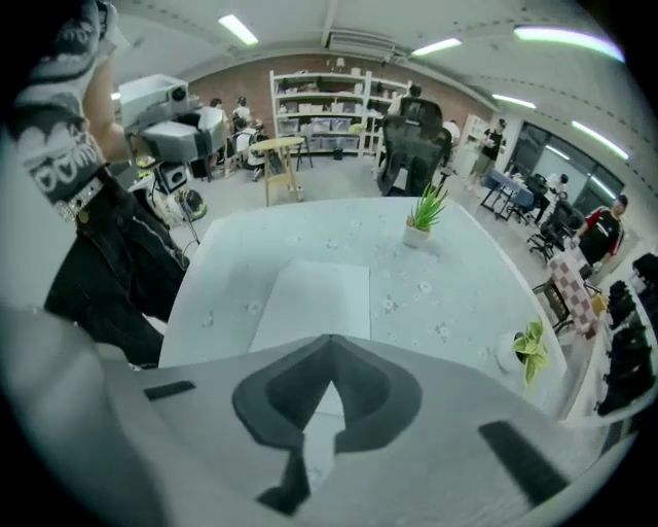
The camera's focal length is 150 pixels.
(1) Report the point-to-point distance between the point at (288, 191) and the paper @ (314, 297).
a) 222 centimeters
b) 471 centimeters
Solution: a
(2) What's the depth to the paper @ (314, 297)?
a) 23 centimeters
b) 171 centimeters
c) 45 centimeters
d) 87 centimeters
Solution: a
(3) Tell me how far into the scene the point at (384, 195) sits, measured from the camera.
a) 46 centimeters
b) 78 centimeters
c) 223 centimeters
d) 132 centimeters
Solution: d
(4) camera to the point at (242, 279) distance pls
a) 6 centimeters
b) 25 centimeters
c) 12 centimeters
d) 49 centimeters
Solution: b
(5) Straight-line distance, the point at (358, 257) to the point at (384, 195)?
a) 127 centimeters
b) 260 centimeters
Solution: a
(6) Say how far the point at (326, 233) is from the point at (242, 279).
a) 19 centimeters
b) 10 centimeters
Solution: a
